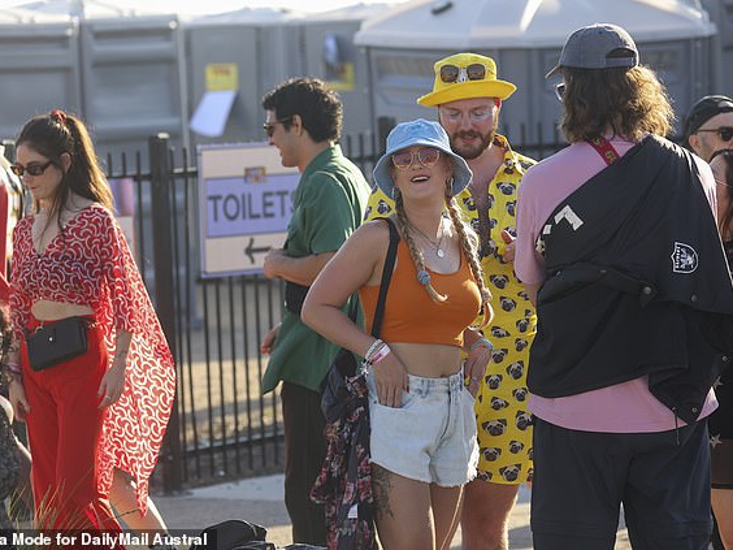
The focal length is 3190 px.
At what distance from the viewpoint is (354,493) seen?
9.09 meters

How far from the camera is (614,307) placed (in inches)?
317

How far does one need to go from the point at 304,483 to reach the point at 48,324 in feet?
4.05

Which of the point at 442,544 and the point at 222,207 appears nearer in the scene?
the point at 442,544

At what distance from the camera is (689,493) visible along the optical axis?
26.9 ft

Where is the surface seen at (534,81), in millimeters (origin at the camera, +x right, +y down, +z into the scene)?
(1173, -1349, 22229)

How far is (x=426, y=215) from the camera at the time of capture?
31.0 ft

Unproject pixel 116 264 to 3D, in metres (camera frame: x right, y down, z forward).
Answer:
(-0.86, -0.04, 10.93)

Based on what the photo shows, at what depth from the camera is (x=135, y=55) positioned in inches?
1017

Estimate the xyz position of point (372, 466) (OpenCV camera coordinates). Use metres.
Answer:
(0.02, 0.55, 9.16)

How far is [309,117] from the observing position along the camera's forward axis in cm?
1154

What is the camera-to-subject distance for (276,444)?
55.6ft

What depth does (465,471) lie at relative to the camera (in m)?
9.38

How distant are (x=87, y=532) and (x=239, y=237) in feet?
17.4

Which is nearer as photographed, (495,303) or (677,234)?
(677,234)

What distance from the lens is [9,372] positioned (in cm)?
1101

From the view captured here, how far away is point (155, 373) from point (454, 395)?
95.4 inches

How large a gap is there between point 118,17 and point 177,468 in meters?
10.5

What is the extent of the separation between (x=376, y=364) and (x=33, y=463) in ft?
7.64

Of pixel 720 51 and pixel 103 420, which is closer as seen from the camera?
pixel 103 420

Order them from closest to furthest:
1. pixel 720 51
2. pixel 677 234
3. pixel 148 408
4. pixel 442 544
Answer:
pixel 677 234 < pixel 442 544 < pixel 148 408 < pixel 720 51

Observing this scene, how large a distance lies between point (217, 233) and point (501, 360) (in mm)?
5666

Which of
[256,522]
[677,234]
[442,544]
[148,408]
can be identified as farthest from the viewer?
[256,522]
